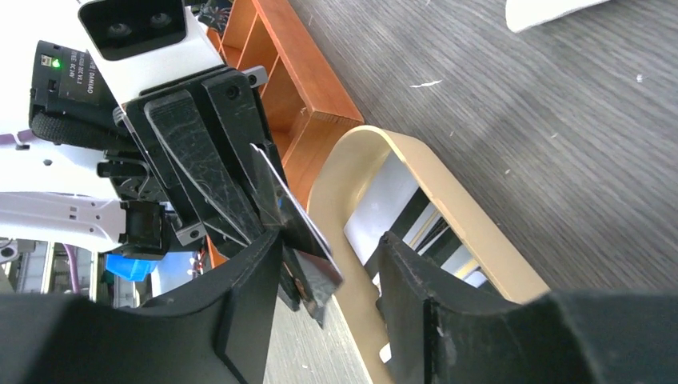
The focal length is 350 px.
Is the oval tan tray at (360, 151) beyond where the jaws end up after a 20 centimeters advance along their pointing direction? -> no
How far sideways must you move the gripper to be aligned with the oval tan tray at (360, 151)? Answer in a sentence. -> The horizontal offset in the image from the tool tip to the oval tan tray at (360, 151) is 0.8 inches to the right.
